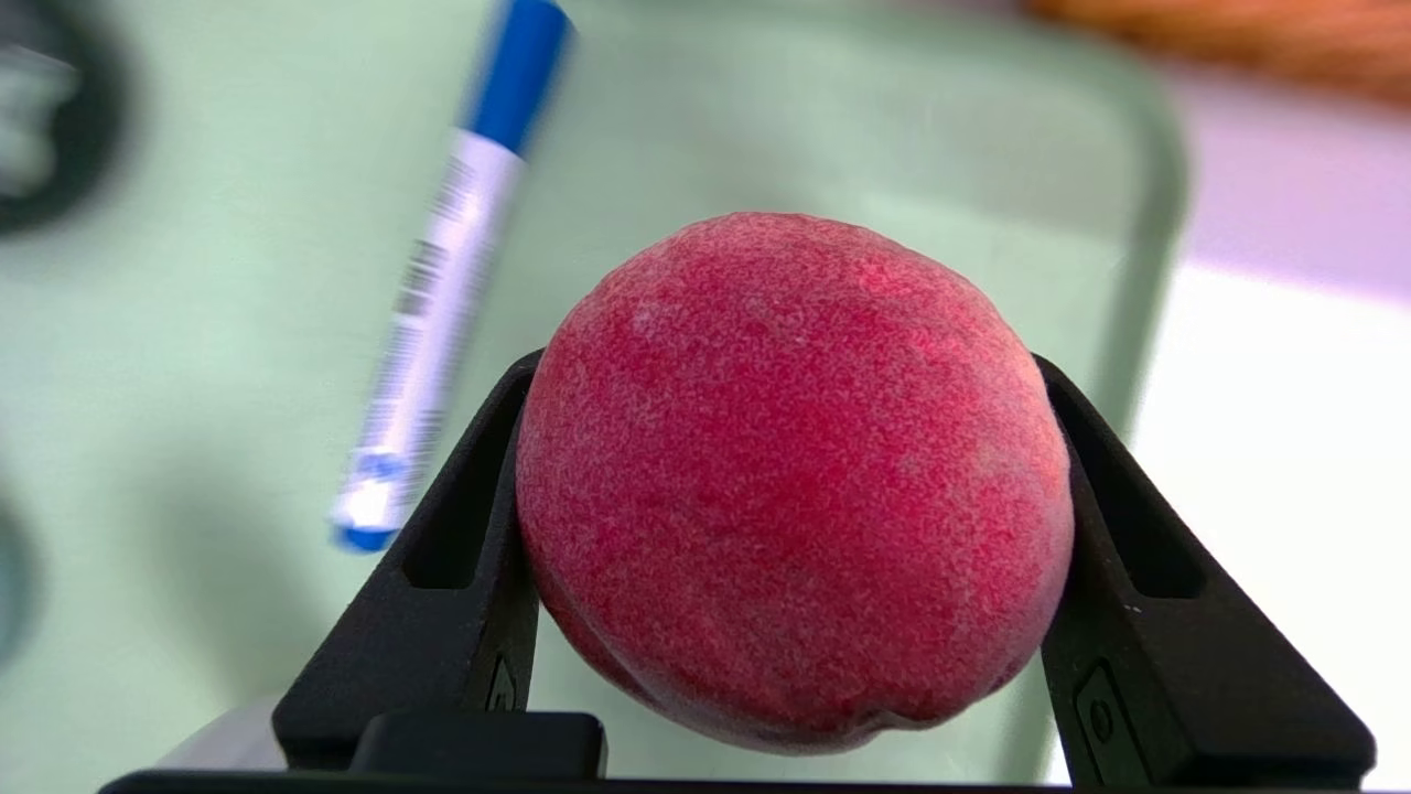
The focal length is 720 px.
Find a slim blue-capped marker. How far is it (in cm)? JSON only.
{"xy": [453, 255], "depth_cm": 18.2}
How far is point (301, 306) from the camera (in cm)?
20.3
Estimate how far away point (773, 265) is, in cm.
8.6
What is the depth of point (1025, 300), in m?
0.186
